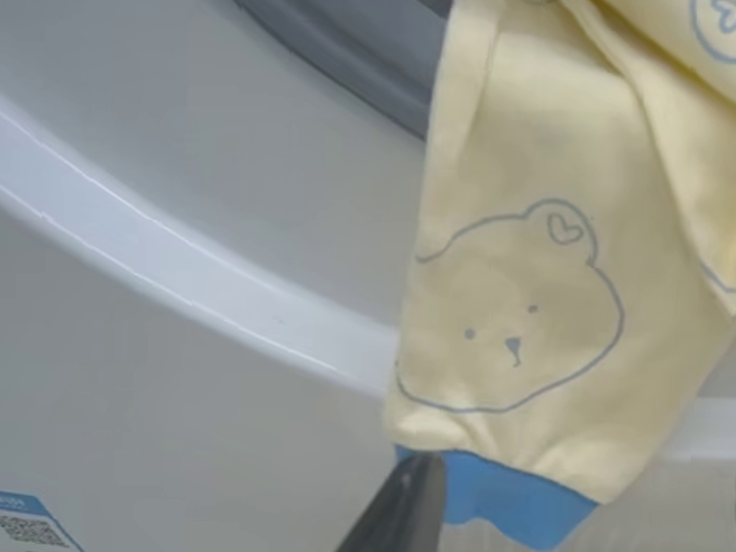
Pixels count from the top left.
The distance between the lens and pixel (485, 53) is one hundred fifty-three millimetres.
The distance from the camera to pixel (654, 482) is two hundred twenty-five millimetres.
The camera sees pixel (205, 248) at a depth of two hundred four millimetres.
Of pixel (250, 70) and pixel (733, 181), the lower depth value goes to pixel (733, 181).
